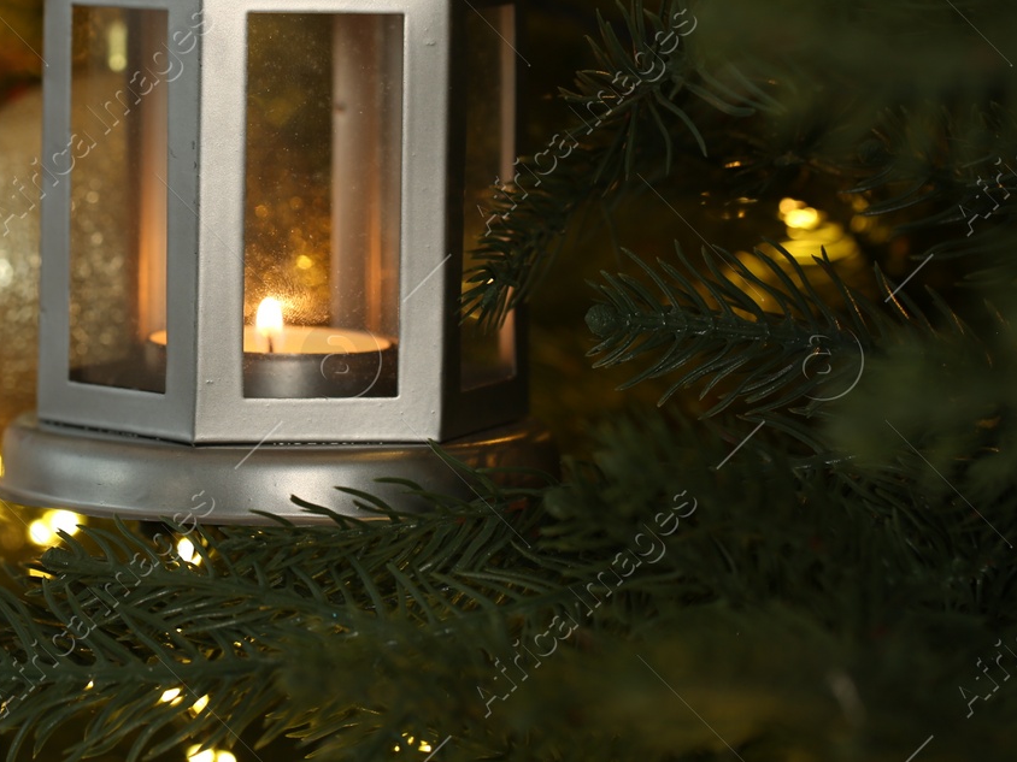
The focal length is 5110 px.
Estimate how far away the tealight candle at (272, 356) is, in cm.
77.1
